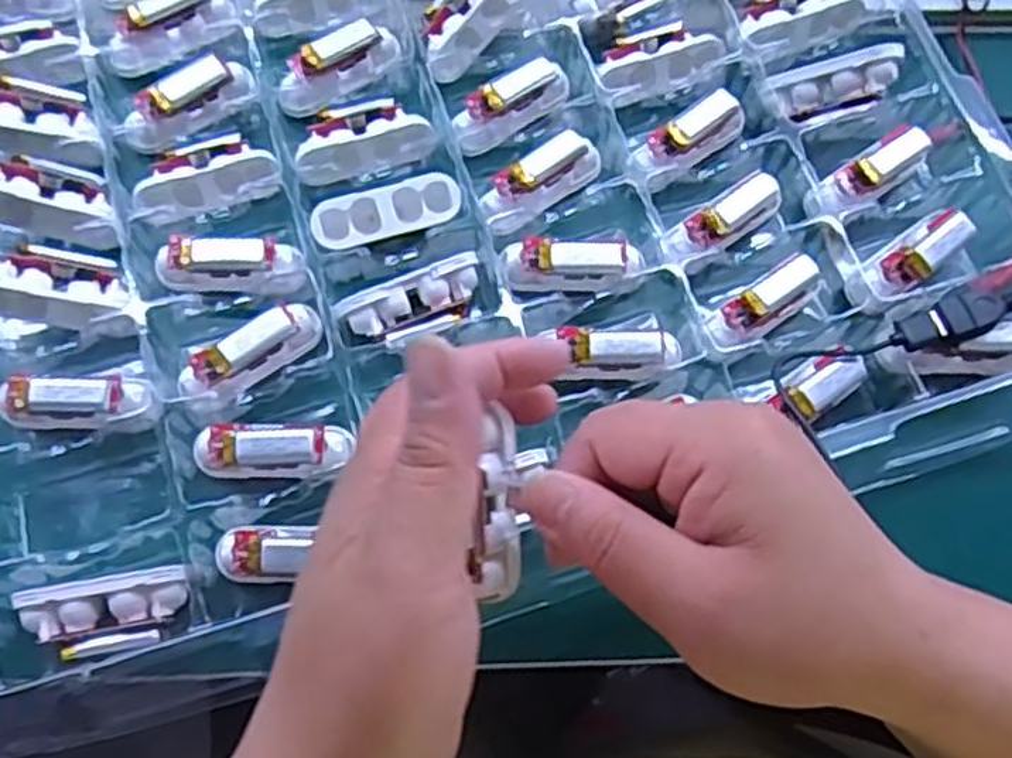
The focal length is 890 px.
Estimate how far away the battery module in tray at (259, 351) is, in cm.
36.0
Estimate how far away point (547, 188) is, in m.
0.380
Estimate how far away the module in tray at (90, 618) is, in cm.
32.7
